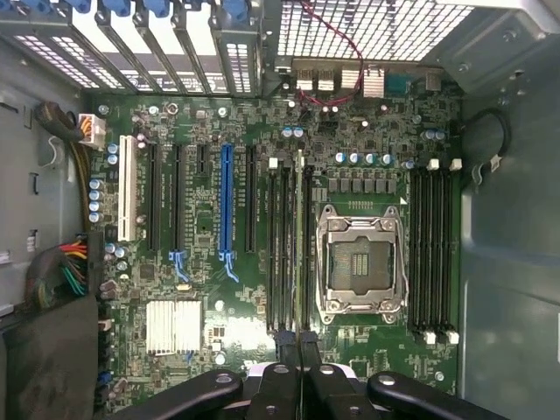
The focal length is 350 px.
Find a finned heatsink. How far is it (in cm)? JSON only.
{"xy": [173, 326], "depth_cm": 28.6}
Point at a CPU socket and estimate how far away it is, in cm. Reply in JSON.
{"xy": [360, 257], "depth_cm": 29.9}
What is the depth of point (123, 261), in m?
0.29
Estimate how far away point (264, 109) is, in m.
0.30
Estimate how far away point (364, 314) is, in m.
0.30
